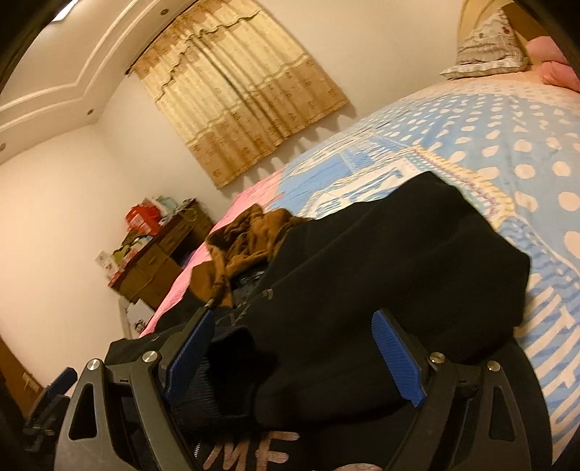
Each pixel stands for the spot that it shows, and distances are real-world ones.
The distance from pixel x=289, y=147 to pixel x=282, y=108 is 0.36 m.
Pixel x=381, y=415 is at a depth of 0.08 m.
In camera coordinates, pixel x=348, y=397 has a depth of 0.10 m.
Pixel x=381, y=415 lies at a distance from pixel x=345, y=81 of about 1.99 m.
